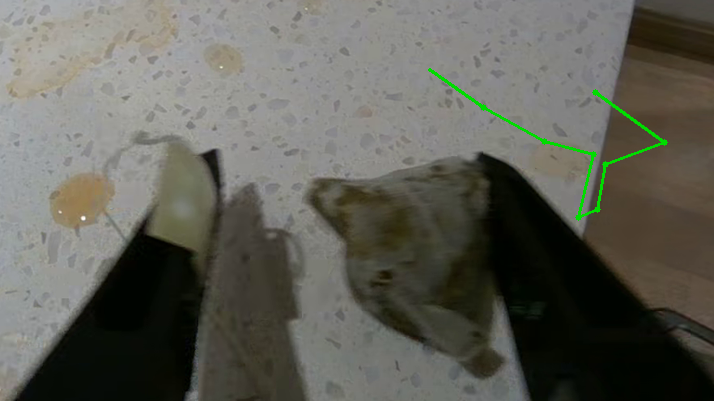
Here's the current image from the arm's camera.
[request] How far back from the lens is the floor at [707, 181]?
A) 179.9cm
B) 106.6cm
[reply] B) 106.6cm
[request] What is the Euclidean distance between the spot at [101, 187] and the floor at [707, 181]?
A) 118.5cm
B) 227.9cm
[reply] A) 118.5cm
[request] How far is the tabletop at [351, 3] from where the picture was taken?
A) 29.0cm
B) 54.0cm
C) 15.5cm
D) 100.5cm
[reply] C) 15.5cm
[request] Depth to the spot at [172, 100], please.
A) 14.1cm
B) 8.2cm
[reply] A) 14.1cm
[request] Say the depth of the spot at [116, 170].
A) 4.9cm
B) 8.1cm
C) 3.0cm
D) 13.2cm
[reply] D) 13.2cm
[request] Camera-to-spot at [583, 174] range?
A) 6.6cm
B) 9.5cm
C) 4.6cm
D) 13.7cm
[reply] D) 13.7cm
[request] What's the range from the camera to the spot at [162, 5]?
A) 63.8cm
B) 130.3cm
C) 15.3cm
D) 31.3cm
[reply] C) 15.3cm
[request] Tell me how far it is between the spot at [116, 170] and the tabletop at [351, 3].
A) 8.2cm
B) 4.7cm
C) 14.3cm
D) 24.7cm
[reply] A) 8.2cm
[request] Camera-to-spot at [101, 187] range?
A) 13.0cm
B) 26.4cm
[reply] A) 13.0cm
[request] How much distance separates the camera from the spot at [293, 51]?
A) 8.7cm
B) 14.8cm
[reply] B) 14.8cm
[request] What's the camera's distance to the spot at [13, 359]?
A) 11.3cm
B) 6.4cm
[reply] A) 11.3cm
